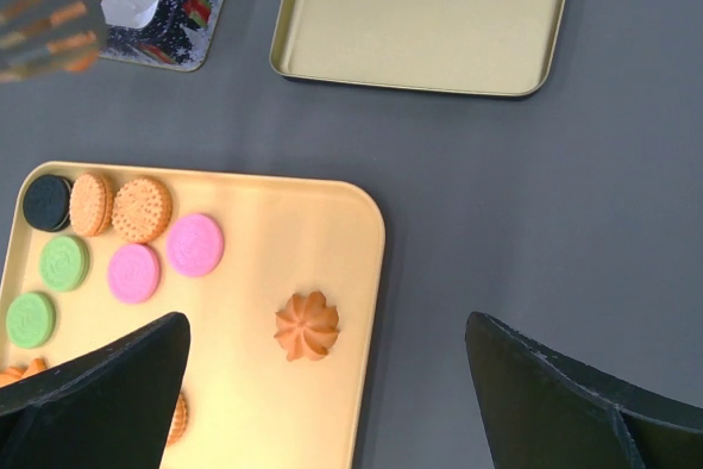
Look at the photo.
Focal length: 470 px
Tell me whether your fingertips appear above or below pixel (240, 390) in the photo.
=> above
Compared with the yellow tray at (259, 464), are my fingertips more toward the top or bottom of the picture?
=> top
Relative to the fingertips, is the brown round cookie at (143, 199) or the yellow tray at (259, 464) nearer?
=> yellow tray
